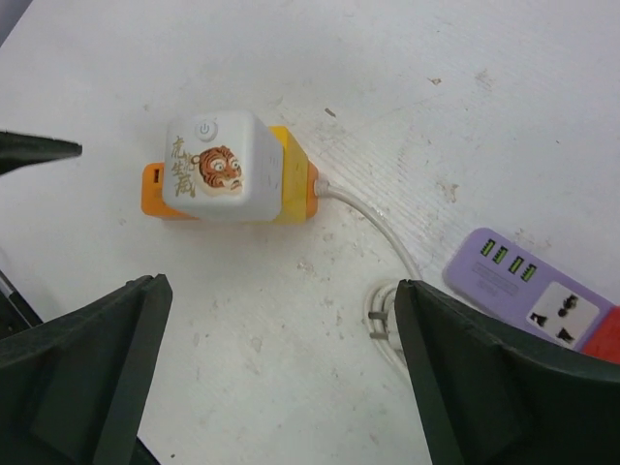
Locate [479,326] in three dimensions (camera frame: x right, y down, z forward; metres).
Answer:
(0.038, 0.021, 0.097)

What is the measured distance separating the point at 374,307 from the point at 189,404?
0.191 meters

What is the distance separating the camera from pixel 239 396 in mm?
366

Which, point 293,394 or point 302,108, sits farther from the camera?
point 302,108

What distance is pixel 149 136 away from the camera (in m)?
0.420

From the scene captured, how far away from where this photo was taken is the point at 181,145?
0.782ft

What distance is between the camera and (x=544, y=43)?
0.346 m

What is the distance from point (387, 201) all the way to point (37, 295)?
373 mm

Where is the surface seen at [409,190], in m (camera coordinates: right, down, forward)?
(0.082, -0.035, 0.356)

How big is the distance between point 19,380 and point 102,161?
1.355 feet

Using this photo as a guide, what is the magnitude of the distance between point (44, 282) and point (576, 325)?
481 millimetres

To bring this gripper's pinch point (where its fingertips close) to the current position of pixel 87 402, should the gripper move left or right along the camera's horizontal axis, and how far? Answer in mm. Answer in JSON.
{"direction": "left", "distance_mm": 38}

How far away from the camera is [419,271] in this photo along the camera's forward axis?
34.5 cm

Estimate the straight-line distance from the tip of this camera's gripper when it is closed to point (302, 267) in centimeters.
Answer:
21.9

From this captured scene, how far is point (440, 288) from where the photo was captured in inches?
13.44

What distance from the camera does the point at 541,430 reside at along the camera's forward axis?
0.216ft

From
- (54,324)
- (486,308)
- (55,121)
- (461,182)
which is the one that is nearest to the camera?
(54,324)

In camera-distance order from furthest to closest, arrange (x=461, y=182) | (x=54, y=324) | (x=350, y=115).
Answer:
(x=350, y=115)
(x=461, y=182)
(x=54, y=324)

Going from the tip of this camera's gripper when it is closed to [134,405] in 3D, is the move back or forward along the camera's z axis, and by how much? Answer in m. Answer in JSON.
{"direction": "back", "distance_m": 0.031}

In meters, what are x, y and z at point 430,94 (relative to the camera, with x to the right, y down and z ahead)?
(0.102, -0.117, 0.361)

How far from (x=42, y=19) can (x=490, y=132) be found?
50.7cm

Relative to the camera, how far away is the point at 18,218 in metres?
0.446

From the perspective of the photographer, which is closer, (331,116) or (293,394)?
(293,394)

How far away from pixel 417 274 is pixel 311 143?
0.480 ft

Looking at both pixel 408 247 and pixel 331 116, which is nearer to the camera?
pixel 408 247

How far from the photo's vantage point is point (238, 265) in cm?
38.2

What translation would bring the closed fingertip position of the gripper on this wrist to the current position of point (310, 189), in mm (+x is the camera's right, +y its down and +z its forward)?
(11, -54, 200)
